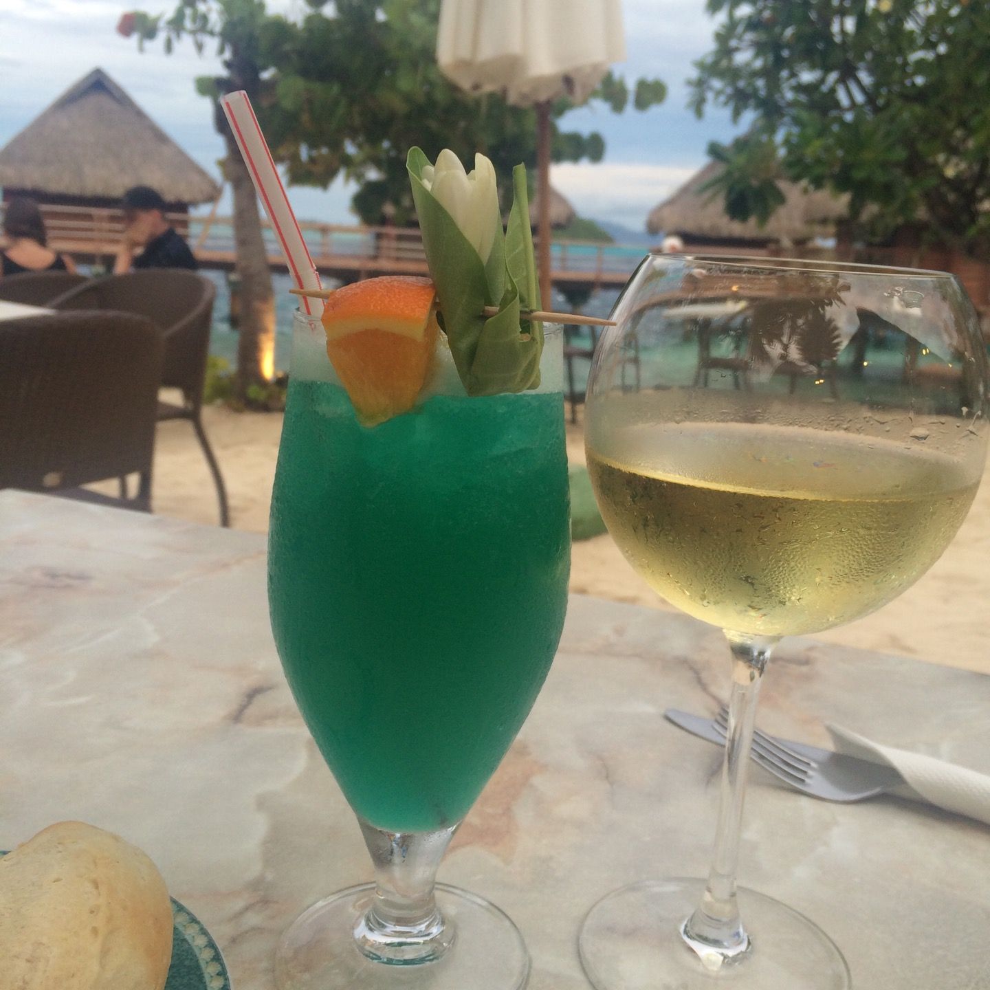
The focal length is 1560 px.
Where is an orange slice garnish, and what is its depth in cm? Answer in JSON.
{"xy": [382, 342], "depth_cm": 37.9}
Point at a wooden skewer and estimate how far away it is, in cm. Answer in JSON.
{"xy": [488, 310], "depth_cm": 37.5}
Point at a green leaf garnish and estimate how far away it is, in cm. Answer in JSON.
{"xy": [479, 288], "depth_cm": 37.4}
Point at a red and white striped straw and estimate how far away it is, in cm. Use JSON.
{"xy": [271, 192], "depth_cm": 43.7}
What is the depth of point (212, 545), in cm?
72.7
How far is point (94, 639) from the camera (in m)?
0.60
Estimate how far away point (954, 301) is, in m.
0.42
